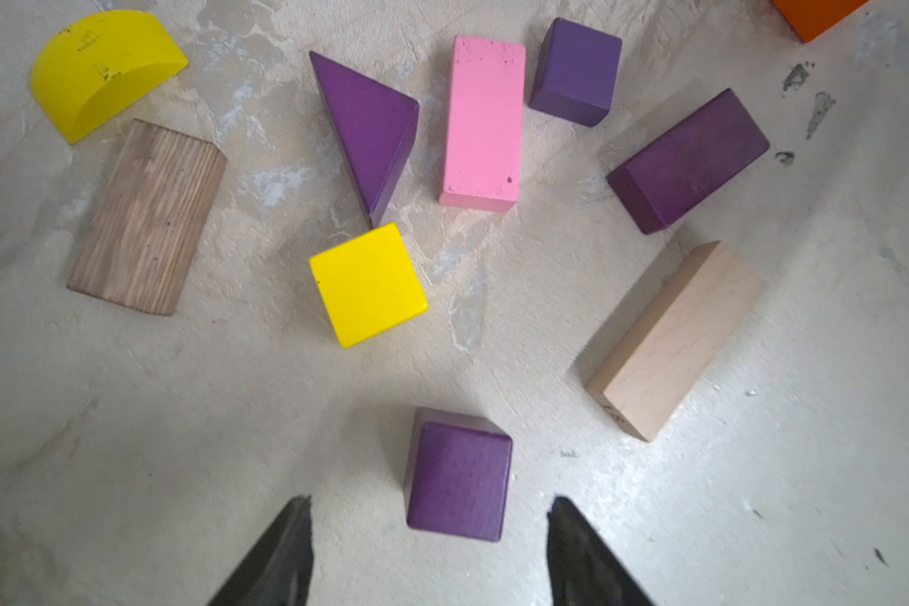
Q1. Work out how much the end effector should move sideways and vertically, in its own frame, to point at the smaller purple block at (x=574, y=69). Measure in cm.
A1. Shift 5.6 centimetres to the right and 8.0 centimetres up.

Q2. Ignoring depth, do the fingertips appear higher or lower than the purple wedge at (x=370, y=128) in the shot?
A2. In the shot, the fingertips appear lower than the purple wedge at (x=370, y=128).

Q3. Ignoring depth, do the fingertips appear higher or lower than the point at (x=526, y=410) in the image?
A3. The fingertips are lower in the image.

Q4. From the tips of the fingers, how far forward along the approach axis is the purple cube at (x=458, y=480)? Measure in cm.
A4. Looks like 2.7 centimetres.

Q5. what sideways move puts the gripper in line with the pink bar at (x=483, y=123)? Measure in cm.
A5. About 1.9 centimetres to the right.

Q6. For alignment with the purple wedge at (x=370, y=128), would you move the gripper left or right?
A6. Left, I think.

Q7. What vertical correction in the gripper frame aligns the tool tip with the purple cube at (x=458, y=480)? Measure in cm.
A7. The gripper's vertical error to the purple cube at (x=458, y=480), expressed in its own frame, is 2.3 centimetres down.

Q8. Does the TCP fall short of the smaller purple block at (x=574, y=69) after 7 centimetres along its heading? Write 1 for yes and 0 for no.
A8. 1

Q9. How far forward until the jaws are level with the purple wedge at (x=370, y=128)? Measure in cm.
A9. 8.4 centimetres in the pointing direction.

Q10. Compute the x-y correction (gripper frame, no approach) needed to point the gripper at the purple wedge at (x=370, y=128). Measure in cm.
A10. Aligning the claw with the purple wedge at (x=370, y=128) in gripper coordinates takes 2.0 centimetres to the left and 6.5 centimetres up.

